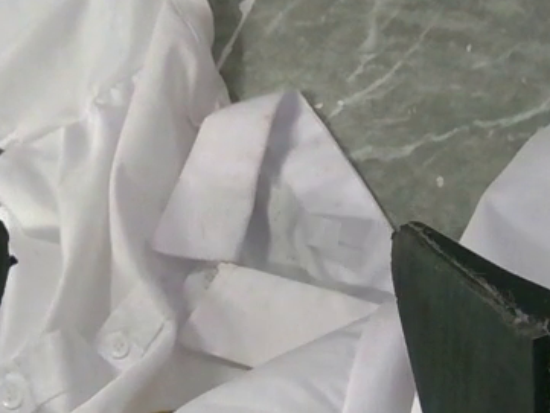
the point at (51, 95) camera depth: 461 mm.
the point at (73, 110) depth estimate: 454 mm.
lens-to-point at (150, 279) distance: 342 mm.
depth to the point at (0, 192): 428 mm.
